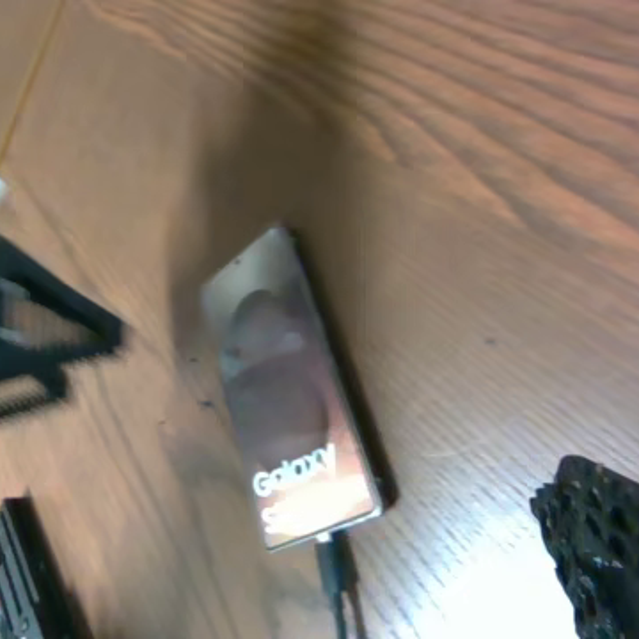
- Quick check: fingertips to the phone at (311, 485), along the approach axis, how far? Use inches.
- approximately 5.8 inches
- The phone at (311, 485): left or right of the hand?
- right
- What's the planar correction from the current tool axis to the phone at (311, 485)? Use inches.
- right by 1.4 inches, down by 4.7 inches
